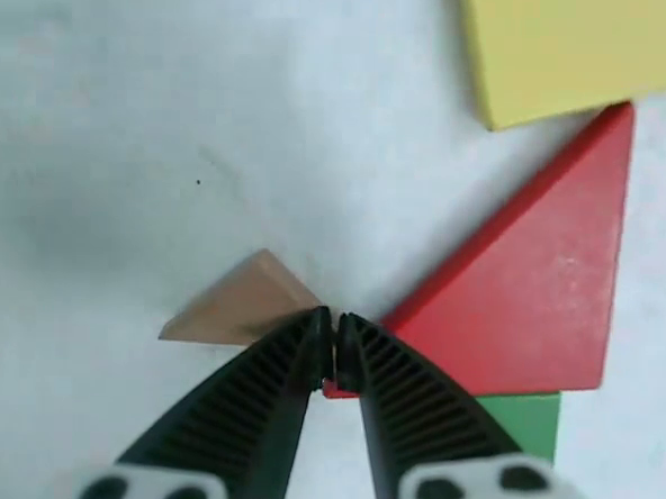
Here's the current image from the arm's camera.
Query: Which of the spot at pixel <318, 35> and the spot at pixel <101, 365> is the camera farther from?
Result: spot at pixel <101, 365>
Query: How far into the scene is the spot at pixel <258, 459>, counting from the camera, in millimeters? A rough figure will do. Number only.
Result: 85
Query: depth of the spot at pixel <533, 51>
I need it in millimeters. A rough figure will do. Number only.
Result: 88
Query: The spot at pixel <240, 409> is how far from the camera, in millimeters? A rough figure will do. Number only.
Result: 94
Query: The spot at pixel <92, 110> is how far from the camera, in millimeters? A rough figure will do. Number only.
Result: 103
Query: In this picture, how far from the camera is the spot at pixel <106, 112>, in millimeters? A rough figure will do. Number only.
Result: 103
